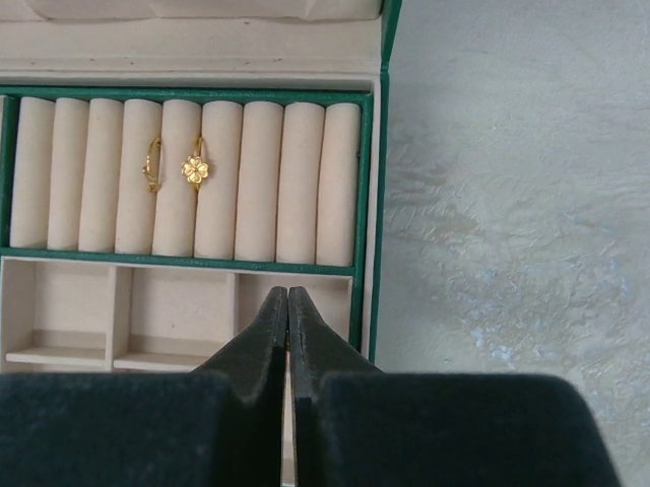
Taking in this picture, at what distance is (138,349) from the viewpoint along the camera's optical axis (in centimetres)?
18.3

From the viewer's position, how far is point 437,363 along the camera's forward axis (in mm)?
224

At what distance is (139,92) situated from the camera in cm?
17.1

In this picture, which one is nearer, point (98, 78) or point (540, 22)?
point (98, 78)

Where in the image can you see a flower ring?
(196, 169)

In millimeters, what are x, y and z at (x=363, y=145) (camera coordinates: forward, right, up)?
(168, 14, 37)

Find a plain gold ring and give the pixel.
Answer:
(151, 164)

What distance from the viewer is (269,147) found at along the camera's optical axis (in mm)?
171

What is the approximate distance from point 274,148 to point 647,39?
0.628 ft

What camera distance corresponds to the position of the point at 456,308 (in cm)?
22.4

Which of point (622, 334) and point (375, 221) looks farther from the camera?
point (622, 334)

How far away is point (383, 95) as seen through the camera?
0.169 m

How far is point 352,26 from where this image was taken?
166 mm

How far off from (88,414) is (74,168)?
172 millimetres

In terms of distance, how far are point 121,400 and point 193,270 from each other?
0.155m

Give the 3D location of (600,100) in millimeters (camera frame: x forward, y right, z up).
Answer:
(223, 133, 69)

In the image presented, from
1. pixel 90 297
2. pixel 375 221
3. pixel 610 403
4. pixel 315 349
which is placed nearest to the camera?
pixel 315 349

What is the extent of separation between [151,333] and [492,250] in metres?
0.165

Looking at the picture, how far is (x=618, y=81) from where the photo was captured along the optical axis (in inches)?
8.78
